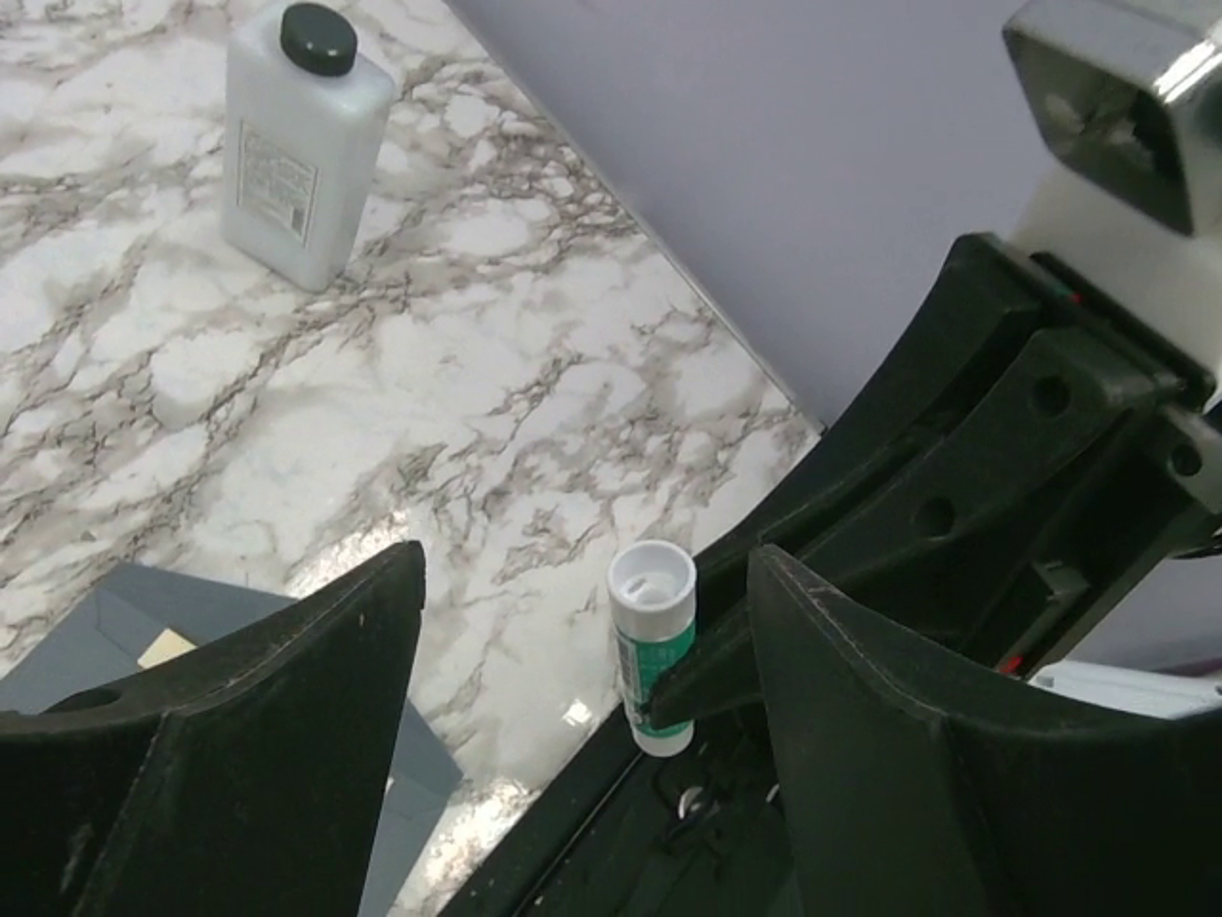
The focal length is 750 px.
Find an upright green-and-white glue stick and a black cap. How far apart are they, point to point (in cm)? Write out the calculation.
Upright green-and-white glue stick: at (650, 640), depth: about 16.6 cm
Black cap: at (319, 39), depth: about 36.5 cm
Gap across the image: about 29.3 cm
Depth gap = 36.5 - 16.6 = 19.9 cm
Straight-line distance = sqrt(gap across the image^2 + depth gap^2) = sqrt(29.3^2 + 19.9^2) = 35.4 cm
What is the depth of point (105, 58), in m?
0.51
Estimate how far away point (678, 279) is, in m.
0.68
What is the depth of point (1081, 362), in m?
0.14
